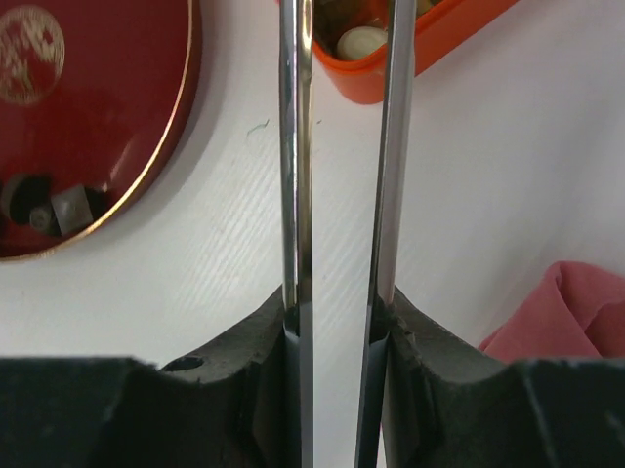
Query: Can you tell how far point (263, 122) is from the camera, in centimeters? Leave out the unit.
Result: 27.7
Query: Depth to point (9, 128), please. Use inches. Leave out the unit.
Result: 12.8
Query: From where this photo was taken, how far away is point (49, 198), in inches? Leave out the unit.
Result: 12.1
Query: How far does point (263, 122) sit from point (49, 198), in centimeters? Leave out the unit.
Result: 16.3
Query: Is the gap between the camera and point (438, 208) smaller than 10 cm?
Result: No
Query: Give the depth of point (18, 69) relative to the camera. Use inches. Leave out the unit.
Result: 12.8
